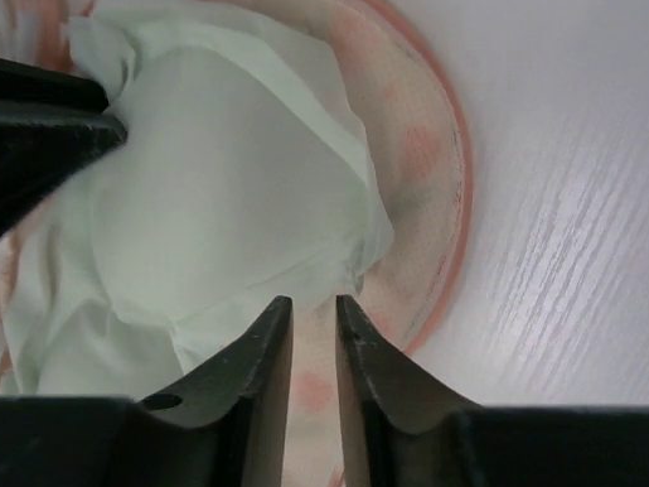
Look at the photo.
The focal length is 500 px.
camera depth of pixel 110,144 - 201 mm
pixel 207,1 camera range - 194 mm
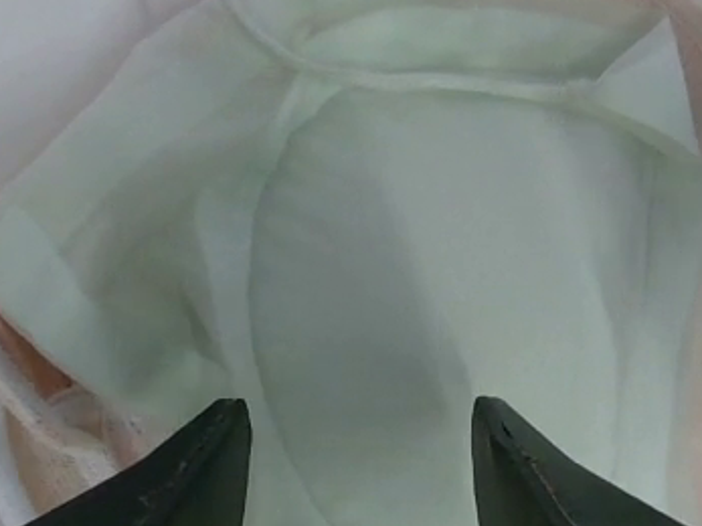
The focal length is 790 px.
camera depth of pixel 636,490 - 212 mm
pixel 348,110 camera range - 172 mm
